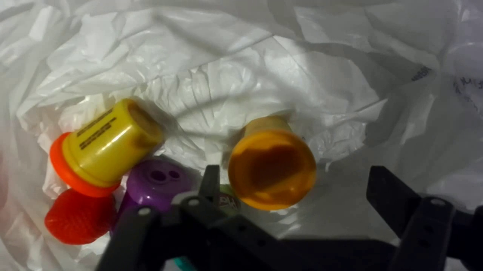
If this photo is mirrored horizontally, which side of the orange-lidded jar near [271, 169] will the yellow jar near [109, 143] be on, left or right?
1: left
2: right
=> 2
If the picture were rotated 90 degrees to the left, would the yellow jar near [109, 143] sit below or above the orange-lidded jar near [271, 169]?
1: below
2: above
=> 1
